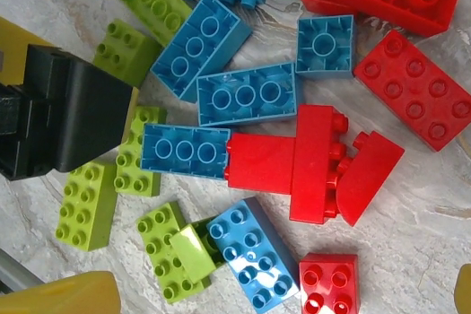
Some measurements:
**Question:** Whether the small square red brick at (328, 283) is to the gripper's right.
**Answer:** yes

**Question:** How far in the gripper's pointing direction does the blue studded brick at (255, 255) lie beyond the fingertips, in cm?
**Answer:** 9.4 centimeters

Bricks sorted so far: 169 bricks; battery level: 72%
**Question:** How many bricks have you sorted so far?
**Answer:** I have sorted 169 bricks so far.

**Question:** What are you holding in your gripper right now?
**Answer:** Nothing that can be seen

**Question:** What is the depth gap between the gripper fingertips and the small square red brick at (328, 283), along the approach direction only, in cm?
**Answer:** 7.7 centimeters

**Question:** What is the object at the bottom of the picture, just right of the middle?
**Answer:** A small square red toy brick

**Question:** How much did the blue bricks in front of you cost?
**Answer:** I can't tell the price of the blue bricks from the picture.

